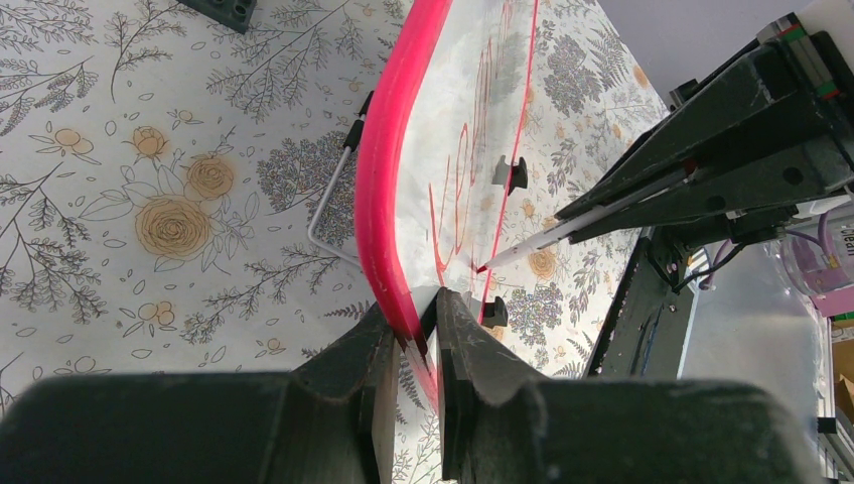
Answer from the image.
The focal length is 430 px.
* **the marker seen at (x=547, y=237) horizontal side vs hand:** right
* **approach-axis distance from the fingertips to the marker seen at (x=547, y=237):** 8 centimetres
